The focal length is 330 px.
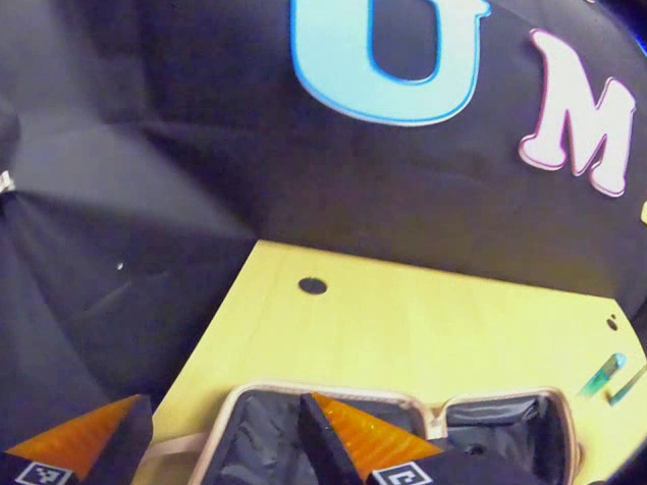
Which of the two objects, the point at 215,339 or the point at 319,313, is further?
the point at 319,313

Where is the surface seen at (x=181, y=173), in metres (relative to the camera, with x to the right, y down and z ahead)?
(-0.257, -0.150, 0.553)

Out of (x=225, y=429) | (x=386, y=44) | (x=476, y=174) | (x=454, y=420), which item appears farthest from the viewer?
(x=476, y=174)

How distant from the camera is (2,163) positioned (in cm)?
31.6

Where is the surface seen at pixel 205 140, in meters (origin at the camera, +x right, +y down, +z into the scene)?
(-0.193, -0.204, 0.509)

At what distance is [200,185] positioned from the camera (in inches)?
22.76

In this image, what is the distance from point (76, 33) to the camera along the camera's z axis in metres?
0.309

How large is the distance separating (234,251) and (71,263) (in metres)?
0.342

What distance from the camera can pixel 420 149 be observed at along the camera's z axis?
1.604 ft

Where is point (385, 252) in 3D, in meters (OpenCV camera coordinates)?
(0.129, 0.021, 0.662)

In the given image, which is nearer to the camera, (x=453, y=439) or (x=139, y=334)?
(x=453, y=439)

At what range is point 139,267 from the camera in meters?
0.568

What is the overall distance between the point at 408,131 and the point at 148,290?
0.586 m

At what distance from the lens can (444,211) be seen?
0.564 meters

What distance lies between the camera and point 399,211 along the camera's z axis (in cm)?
57.9

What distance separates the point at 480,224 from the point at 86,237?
728 millimetres

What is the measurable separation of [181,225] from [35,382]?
1.504 ft

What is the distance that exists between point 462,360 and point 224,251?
1.730ft

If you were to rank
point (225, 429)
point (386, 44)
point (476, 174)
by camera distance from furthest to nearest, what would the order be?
1. point (476, 174)
2. point (386, 44)
3. point (225, 429)

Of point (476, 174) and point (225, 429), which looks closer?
point (225, 429)

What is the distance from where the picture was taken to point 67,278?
436 mm

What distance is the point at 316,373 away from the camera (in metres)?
0.415

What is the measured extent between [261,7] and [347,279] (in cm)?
54.4
